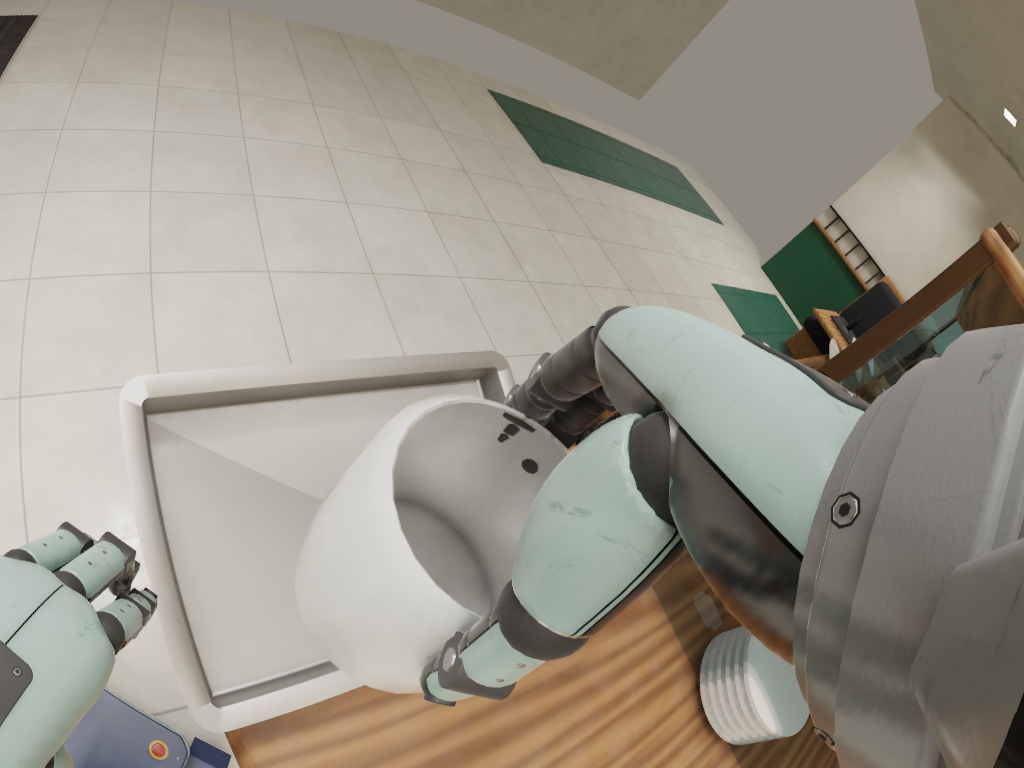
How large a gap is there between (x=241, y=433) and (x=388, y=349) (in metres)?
1.618

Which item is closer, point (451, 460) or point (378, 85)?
point (451, 460)

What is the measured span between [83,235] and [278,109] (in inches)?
60.82

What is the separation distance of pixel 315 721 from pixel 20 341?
66.08 inches

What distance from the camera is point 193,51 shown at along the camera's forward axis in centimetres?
249.6

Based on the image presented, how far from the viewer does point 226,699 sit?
1.299 ft

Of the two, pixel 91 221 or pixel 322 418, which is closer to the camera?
pixel 322 418

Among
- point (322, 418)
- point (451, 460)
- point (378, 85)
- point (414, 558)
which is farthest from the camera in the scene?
point (378, 85)

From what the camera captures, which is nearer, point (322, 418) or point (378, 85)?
point (322, 418)

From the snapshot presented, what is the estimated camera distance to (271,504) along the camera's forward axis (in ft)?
1.724

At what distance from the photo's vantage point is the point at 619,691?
2.225 ft

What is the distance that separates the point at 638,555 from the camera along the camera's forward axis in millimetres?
87

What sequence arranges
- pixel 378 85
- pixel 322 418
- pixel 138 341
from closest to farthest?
pixel 322 418 < pixel 138 341 < pixel 378 85

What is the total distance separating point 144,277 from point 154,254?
130mm

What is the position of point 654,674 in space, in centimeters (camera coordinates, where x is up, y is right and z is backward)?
(-46.1, 22.6, -72.9)

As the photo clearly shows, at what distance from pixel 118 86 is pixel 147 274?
1488 millimetres

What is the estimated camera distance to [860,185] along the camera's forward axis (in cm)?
528.8

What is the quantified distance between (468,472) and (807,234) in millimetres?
7160

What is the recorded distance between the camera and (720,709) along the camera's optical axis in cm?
69.2

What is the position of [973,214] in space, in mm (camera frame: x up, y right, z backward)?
(1977, 5384, -4252)

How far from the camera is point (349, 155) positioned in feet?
8.968

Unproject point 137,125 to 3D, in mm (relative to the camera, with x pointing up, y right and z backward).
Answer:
(1293, -1873, -1945)

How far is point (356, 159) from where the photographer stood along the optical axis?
9.014 feet
